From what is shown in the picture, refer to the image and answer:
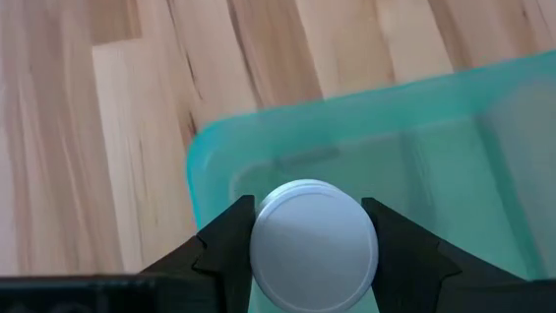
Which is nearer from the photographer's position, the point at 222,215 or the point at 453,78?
the point at 222,215

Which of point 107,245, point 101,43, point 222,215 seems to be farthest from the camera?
point 101,43

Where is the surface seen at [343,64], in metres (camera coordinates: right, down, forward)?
(0.042, -0.059, 0.204)

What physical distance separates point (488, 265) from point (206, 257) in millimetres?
57

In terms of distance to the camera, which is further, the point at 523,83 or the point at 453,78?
the point at 453,78

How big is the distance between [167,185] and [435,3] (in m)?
0.213

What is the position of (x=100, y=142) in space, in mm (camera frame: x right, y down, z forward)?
(-104, -8, 188)

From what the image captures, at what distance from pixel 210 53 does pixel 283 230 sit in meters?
0.151

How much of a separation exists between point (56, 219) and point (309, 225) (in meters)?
0.162

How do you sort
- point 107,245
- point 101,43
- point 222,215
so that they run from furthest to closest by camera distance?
point 101,43
point 107,245
point 222,215

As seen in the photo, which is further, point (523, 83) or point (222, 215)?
point (523, 83)

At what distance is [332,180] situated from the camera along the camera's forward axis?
0.187 meters

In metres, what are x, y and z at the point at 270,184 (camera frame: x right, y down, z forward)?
(-0.004, 0.016, 0.185)

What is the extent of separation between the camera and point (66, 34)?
0.201 meters

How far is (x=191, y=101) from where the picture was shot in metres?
0.195

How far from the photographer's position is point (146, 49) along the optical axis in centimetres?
20.1

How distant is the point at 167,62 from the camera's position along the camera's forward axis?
0.657 ft

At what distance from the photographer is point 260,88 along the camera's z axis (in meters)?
0.199

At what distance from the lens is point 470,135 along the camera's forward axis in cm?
19.6

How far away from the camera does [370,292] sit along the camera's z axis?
174 mm

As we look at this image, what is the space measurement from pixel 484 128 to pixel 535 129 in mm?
26

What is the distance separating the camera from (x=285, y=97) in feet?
0.649

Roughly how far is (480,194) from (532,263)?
0.048 m
